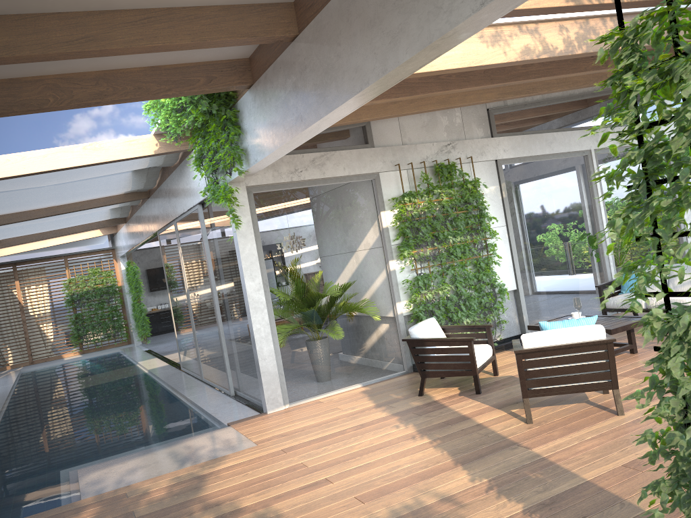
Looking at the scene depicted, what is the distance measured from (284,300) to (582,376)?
3512 mm

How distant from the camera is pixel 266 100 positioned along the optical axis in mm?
5412

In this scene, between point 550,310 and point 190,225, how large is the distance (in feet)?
18.3

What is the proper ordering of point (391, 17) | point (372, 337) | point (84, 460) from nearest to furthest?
1. point (391, 17)
2. point (84, 460)
3. point (372, 337)

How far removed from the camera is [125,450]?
6.72 metres

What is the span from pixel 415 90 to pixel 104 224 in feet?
37.2

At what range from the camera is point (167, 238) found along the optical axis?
35.4 ft

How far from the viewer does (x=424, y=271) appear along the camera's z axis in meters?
8.04

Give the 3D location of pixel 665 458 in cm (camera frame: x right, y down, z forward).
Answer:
(124, 78, 233)

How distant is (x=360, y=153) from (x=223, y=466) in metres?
4.18

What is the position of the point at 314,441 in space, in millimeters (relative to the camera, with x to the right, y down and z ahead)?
(-293, 1705, 5590)

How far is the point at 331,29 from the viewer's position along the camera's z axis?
13.5ft

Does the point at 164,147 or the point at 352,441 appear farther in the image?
the point at 164,147

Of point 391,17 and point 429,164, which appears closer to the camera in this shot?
point 391,17

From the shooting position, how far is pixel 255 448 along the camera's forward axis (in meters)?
5.67

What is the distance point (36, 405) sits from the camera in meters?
10.8

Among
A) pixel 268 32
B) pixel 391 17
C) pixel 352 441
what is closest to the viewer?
pixel 391 17

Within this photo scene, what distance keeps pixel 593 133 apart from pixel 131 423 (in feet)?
24.1

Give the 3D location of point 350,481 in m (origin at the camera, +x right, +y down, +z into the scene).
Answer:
(0.04, 1.66, 4.47)

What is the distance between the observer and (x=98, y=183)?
999 cm

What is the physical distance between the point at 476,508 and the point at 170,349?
13004 mm

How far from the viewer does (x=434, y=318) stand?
25.3 feet

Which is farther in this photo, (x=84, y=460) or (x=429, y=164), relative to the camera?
(x=429, y=164)
